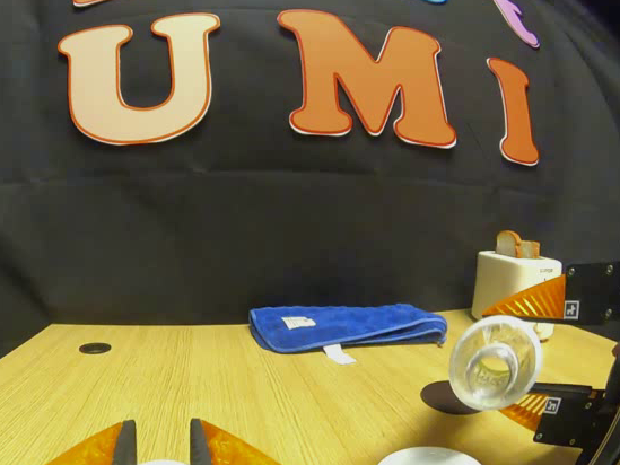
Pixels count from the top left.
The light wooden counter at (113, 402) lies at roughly 32.8 cm from the camera.
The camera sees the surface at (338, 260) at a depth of 70.8 cm.
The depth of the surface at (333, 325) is 63.4 cm.
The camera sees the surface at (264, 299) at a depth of 68.8 cm.
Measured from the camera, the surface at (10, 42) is 47.4 cm away.
